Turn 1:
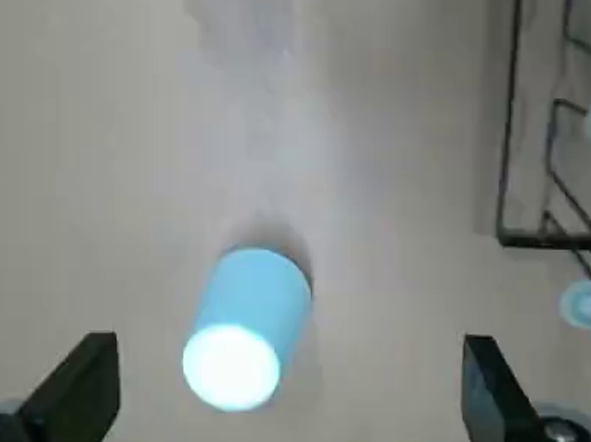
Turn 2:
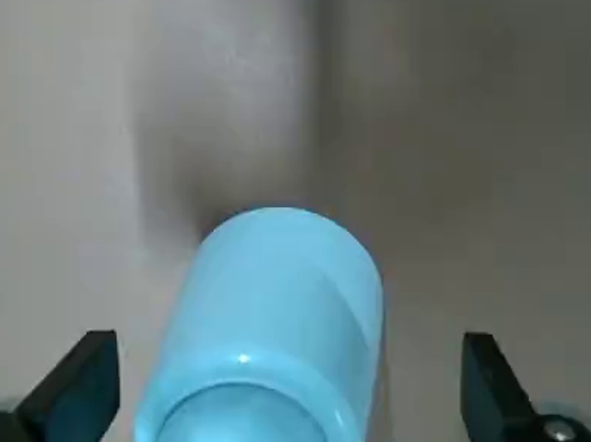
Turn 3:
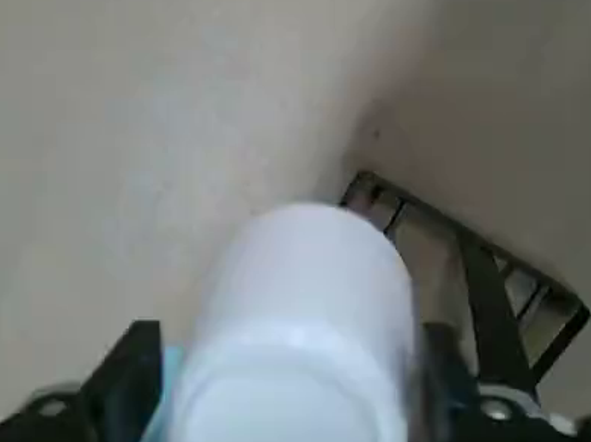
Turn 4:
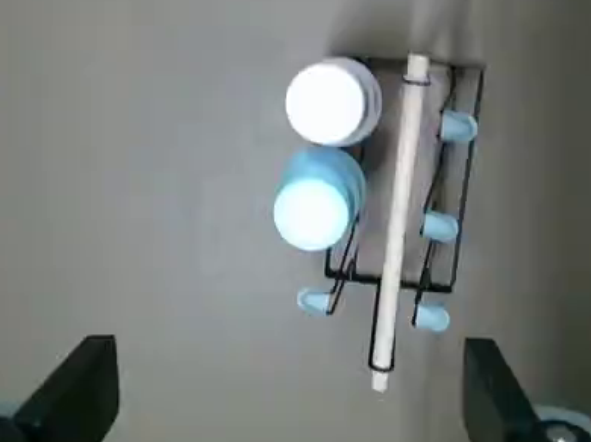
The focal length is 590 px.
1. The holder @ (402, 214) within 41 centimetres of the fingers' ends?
yes
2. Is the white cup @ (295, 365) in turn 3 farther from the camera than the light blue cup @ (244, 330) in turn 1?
no
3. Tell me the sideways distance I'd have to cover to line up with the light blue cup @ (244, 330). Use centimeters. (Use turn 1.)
3.9 centimetres left
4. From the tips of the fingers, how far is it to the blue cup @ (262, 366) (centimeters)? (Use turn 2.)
about 2.7 centimetres
